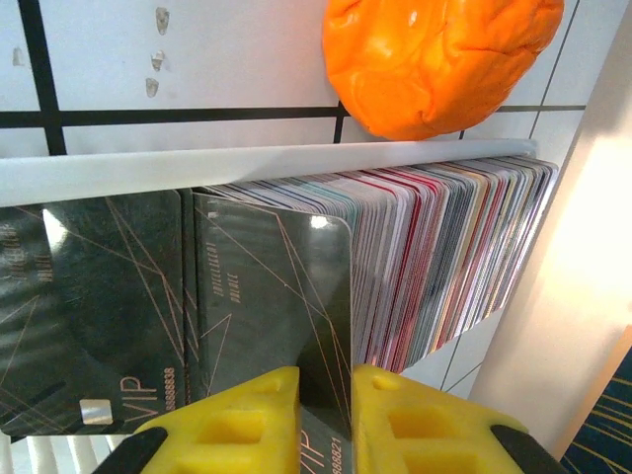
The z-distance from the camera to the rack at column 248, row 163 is 92mm.
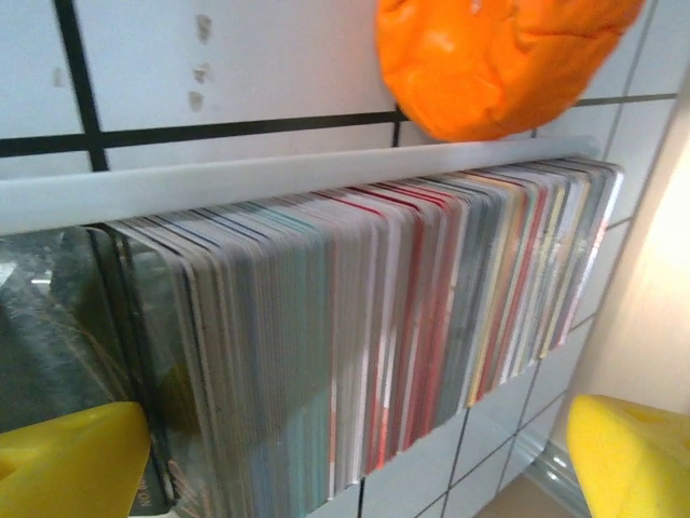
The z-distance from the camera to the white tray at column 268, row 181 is 87mm.
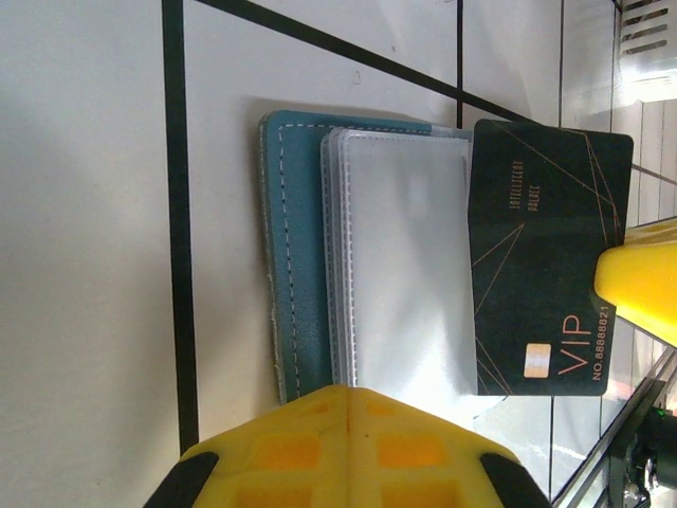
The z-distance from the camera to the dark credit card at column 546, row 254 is 131mm.
